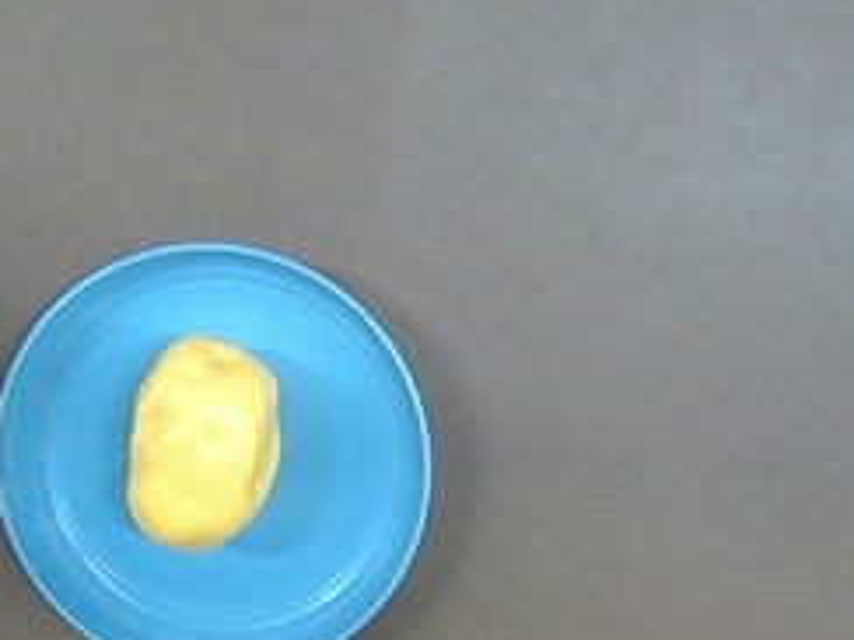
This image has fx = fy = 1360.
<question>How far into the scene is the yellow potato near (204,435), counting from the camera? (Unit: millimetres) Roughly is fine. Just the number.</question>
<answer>569</answer>
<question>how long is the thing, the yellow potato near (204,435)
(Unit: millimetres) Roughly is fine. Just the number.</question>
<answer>89</answer>
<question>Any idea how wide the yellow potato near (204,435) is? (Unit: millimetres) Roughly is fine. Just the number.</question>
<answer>62</answer>
